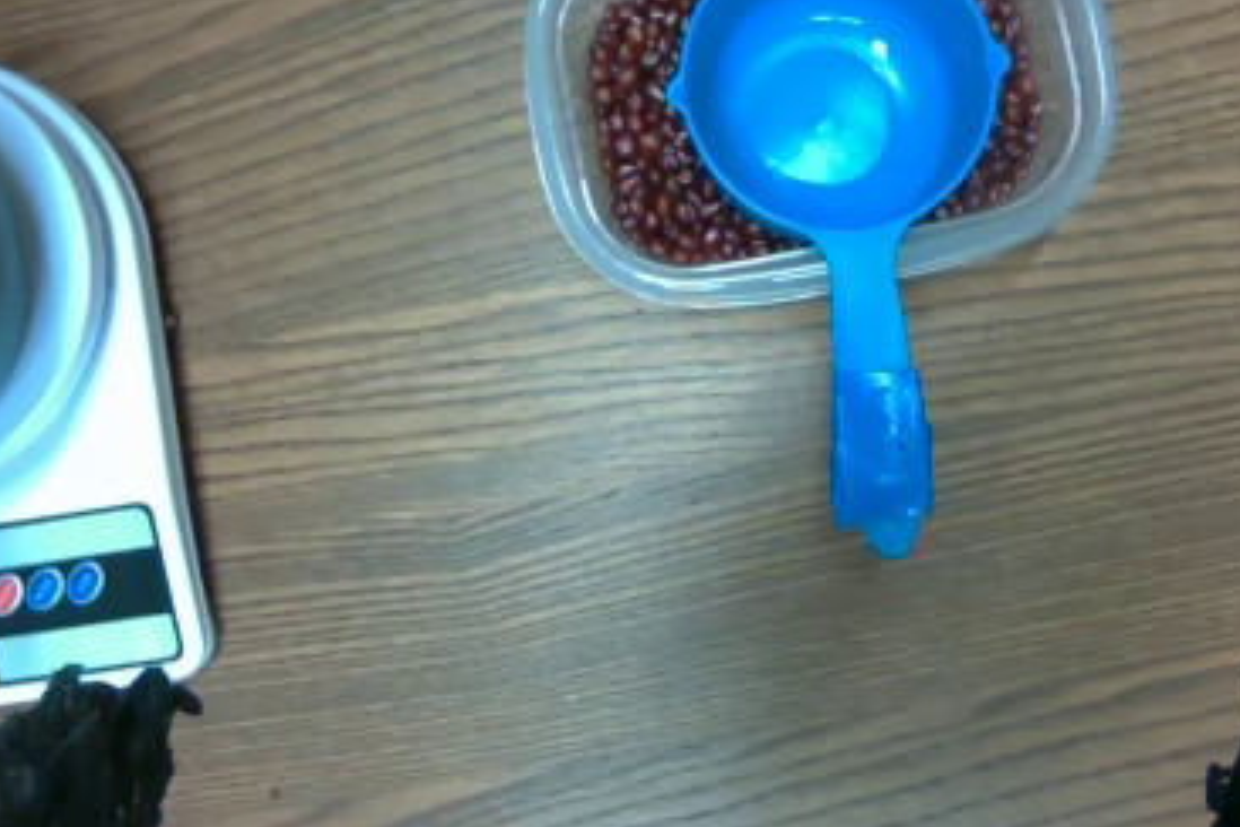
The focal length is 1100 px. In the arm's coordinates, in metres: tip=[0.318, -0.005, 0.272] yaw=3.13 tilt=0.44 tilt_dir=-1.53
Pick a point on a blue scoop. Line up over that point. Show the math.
Blue scoop: at (841, 55)
Spot straight below the gripper: (733, 466)
Gap right in the image ~ 0.032 m
Gap up in the image ~ 0.130 m
Image right, in the arm's axes = (cos(yaw), sin(yaw)) = (cos(3.13), sin(3.13)) = (-1.000, 0.012)
Image up, in the arm's axes = (-sin(yaw), cos(yaw)) = (-0.012, -1.000)
Move = gap right * image right + gap up * image up = 0.032 * (-1.000, 0.012) + 0.130 * (-0.012, -1.000) = (-0.034, -0.130) m
Goal = tip + move = (0.318, -0.005) + (-0.034, -0.130) = (0.284, -0.135) m
Length of the move = sqrt((-0.034)**2 + (-0.130)**2) = 0.134 m
Lined up already (within 0.02 m)? 0.134 >= 0.02, so no
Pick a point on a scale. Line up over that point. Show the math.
Scale: at (8, 577)
Spot straight below the gripper: (733, 466)
Gap right in the image ~ -0.243 m
Gap up in the image ~ -0.040 m
Image right, in the arm's axes = (cos(yaw), sin(yaw)) = (cos(3.13), sin(3.13)) = (-1.000, 0.012)
Image up, in the arm's axes = (-sin(yaw), cos(yaw)) = (-0.012, -1.000)
Move = gap right * image right + gap up * image up = -0.243 * (-1.000, 0.012) + (-0.040) * (-0.012, -1.000) = (0.243, 0.037) m
Goal = tip + move = (0.318, -0.005) + (0.243, 0.037) = (0.561, 0.032) m
Length of the move = sqrt(0.243**2 + 0.037**2) = 0.246 m
Lined up already (within 0.02 m)? 0.246 >= 0.02, so no
